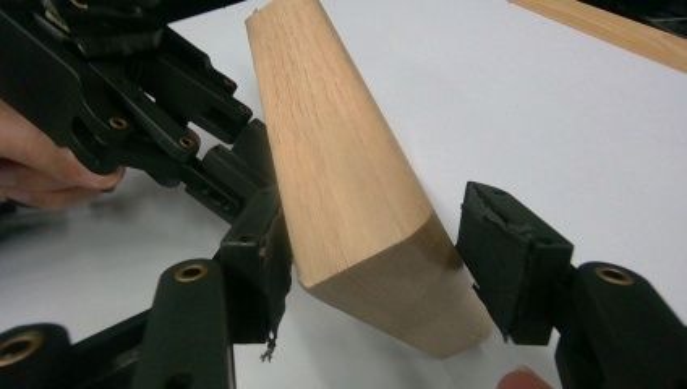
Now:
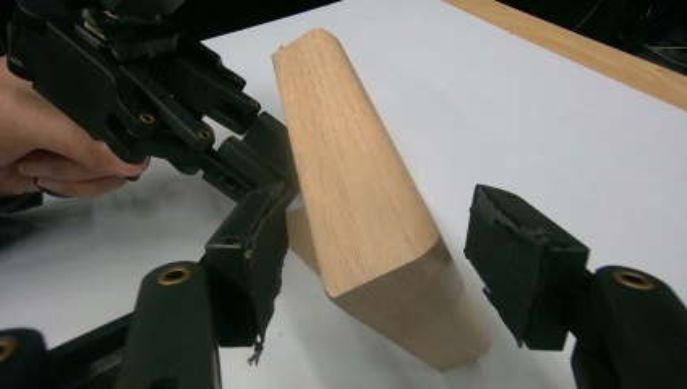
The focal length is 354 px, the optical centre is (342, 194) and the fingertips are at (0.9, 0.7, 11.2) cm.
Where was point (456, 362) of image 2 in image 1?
[456, 348]
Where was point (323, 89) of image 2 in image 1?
[299, 52]
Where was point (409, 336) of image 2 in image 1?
[402, 325]
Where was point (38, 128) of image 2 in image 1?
out of view
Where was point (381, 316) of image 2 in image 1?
[370, 307]
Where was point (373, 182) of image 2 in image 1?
[354, 152]
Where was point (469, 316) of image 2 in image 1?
[468, 302]
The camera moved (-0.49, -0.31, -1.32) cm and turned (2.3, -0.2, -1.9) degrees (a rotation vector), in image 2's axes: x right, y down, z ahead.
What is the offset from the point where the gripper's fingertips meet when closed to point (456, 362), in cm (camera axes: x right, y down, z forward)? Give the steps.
Match in image 1: (456, 348)
Lens distortion: small
With the camera's turn undone = (456, 348) rotated by (-2.3, 0.2, 1.9) degrees = (454, 369)
Shift in y = 369 − 362 = 7 px, too small to triangulate
Depth ≈ 16.3 cm
Right of the camera = (x − centre x) × depth ÷ focal length = (456 − 342) × 16.3 ÷ 354 = 5.2 cm
Down from the camera = (y − centre y) × depth ÷ focal length = (362 − 194) × 16.3 ÷ 354 = 7.7 cm
From the fingertips = (right, down, depth) − fingertips = (5.2, 7.7, 16.3) − (0.9, 0.7, 11.2) = (4.3, 7.0, 5.1) cm
Would closing now pinch that exact spot? no
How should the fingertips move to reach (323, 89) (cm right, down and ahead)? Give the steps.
Match in image 1: (299, 52)
Lens distortion: small
With the camera's turn undone = (299, 52) rotated by (-2.3, 0.2, 1.9) degrees = (305, 67)
Shift in y = 67 − 89 = -22 px
Pixels from centre = 67 − 194 = -127 px
Depth = (focal length × move down − pixels from centre × move ahead) ÷ shift = (354 × (-0.31) − (-127) × (-1.32)) ÷ (-22) = (-109.74 − 167.64) ÷ (-22) = -277.38 ÷ (-22) = 12.6 cm
Right of the camera = (x − centre x) × depth ÷ focal length = (323 − 342) × 12.6 ÷ 354 = -0.7 cm
Down from the camera = (y − centre y) × depth ÷ focal length = (89 − 194) × 12.6 ÷ 354 = -3.7 cm
From the fingertips = (right, down, depth) − fingertips = (-0.7, -3.7, 12.6) − (0.9, 0.7, 11.2) = (-1.6, -4.4, 1.4) cm
Would closing now pinch that exact spot? no
